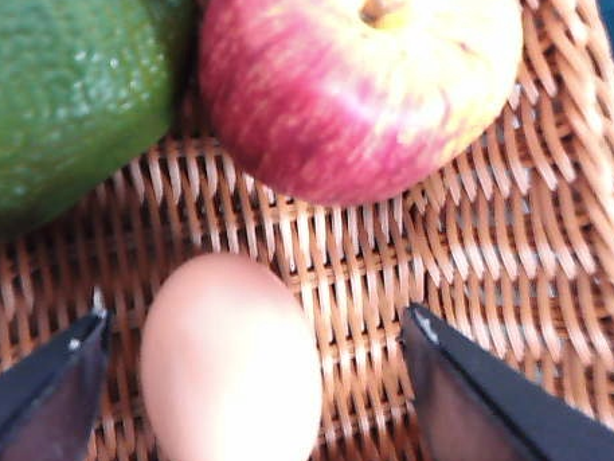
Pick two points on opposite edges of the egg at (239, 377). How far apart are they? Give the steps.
Real span ~ 4.4 cm
Edges: (140, 377), (320, 377)
Span in the image = 320 - 140 = 180 px
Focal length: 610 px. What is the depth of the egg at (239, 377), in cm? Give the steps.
Depth = focal length * real span / span in the image = 610 * 4.4 / 180 = 14.9 cm
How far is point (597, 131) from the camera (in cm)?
14.3
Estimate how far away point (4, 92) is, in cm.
11.7
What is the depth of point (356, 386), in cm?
18.1
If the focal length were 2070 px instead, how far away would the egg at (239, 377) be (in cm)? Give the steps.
Depth = focal length * real span / span in the image = 2070 * 4.4 / 180 = 50.6 cm
